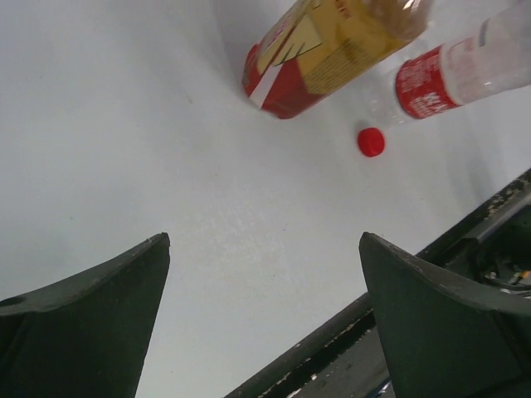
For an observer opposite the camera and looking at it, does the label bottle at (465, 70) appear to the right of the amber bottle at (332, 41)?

no

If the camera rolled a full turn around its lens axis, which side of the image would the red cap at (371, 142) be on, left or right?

right

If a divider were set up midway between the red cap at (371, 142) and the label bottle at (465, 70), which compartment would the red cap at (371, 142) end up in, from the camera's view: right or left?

left

